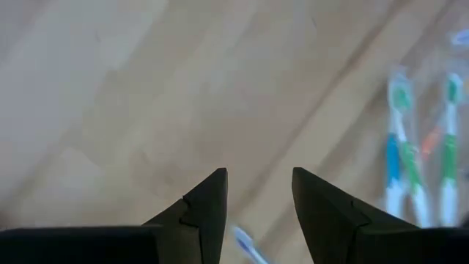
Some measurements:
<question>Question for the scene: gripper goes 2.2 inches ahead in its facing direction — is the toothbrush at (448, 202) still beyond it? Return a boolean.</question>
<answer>True</answer>
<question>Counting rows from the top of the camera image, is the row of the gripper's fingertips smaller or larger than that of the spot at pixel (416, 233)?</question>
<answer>Smaller.</answer>
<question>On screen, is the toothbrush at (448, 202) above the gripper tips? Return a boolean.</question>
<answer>False.</answer>
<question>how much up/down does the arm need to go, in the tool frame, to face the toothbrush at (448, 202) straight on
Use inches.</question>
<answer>4.4 inches down.</answer>
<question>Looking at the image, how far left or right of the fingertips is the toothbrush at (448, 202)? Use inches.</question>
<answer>9.2 inches to the right.</answer>
